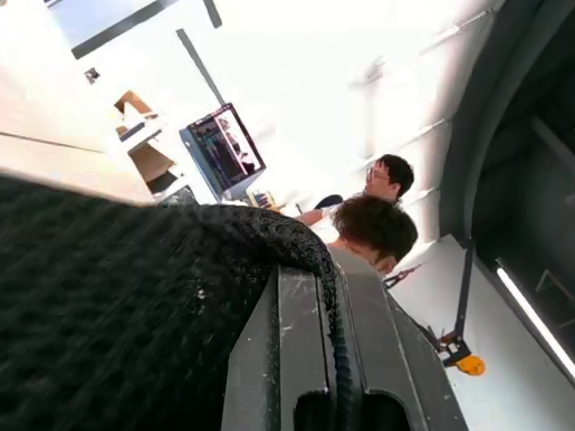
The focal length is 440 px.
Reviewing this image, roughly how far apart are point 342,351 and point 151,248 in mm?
48

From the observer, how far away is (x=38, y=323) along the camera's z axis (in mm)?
68

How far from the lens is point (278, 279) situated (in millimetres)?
74

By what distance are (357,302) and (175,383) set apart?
33mm

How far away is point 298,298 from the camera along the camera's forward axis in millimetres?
70

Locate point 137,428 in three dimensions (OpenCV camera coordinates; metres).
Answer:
(-0.023, 0.033, 0.066)

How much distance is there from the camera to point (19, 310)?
6.9cm

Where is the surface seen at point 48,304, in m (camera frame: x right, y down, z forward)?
(-0.040, 0.015, 0.071)

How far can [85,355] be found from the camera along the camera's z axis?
68 mm

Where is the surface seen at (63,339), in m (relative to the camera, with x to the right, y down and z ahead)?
(-0.036, 0.020, 0.068)

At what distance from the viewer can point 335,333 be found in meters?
0.066

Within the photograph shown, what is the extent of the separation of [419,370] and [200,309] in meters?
0.041

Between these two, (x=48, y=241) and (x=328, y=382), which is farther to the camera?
(x=48, y=241)

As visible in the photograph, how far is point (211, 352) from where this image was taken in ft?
0.258

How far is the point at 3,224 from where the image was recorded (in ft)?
0.255

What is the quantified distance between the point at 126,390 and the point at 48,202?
4.3 cm

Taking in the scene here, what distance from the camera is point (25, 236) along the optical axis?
0.255 ft
